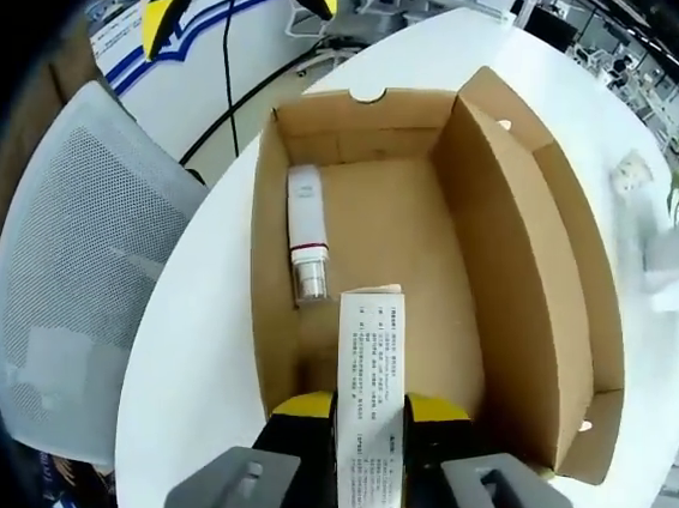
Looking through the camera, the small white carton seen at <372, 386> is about 8.8cm away.
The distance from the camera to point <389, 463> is 7.1cm.
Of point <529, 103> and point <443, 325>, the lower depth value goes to point <443, 325>.
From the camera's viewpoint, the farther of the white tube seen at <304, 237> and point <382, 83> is point <382, 83>.
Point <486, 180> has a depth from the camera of 15.3cm.
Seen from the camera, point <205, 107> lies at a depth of 126.0cm.
